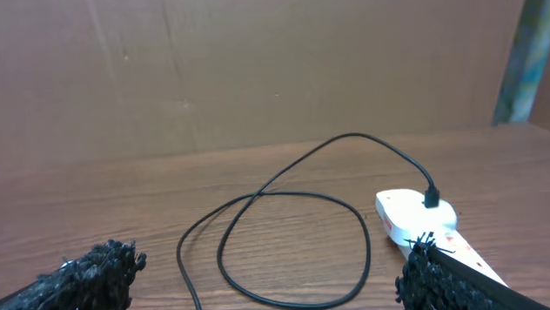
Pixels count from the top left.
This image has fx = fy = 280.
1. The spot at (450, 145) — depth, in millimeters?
roughly 552 mm
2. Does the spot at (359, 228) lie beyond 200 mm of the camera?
yes
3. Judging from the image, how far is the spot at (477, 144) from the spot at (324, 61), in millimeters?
roughly 340 mm
